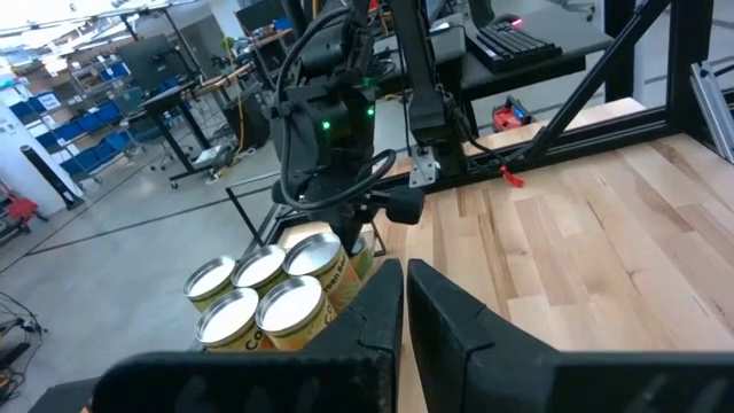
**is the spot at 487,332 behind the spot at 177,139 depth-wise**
no

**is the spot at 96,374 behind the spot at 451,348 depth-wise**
yes

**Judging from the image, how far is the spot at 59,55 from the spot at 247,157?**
2.82 metres

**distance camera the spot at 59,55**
4.67 metres

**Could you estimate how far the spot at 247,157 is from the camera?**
4.44 metres

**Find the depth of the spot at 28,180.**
4.52 metres

